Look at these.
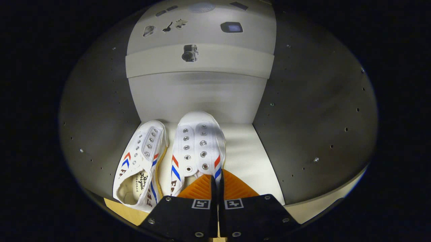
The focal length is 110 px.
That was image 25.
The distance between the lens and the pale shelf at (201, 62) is nineteen centimetres.
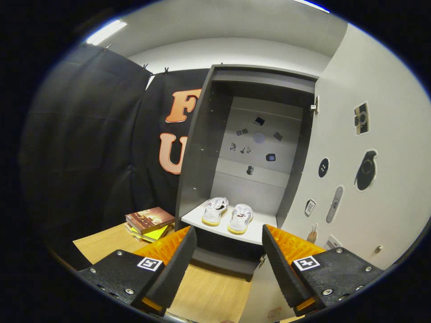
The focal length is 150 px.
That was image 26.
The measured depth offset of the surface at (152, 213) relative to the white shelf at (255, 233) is thirty centimetres.
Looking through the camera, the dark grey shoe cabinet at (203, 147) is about fifty-three centimetres away.
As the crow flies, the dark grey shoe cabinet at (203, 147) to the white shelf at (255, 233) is thirty-nine centimetres.
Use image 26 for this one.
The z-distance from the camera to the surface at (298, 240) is nine centimetres.
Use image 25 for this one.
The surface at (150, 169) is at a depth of thirteen centimetres.
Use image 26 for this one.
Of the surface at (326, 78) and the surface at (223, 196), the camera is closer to the surface at (326, 78).
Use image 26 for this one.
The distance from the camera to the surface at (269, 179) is sixty-three centimetres.
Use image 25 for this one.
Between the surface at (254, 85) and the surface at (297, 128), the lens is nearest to the surface at (297, 128).
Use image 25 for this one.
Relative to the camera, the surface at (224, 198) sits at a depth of eight centimetres.
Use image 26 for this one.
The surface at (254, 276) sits thirty-nine centimetres from the camera.
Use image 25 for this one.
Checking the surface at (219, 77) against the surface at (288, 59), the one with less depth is the surface at (288, 59).
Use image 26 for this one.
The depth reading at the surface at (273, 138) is sixty-three centimetres.
